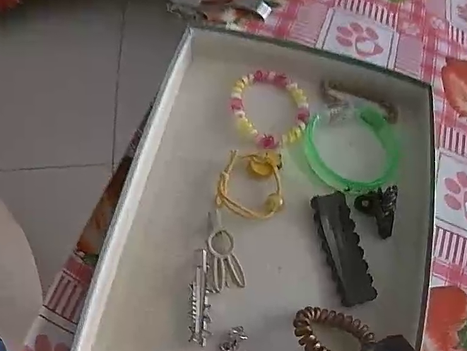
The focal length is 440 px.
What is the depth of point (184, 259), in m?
0.30
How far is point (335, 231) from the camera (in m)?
0.29
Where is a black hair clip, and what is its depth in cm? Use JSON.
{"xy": [330, 210], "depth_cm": 29.6}
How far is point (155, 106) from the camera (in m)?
0.31
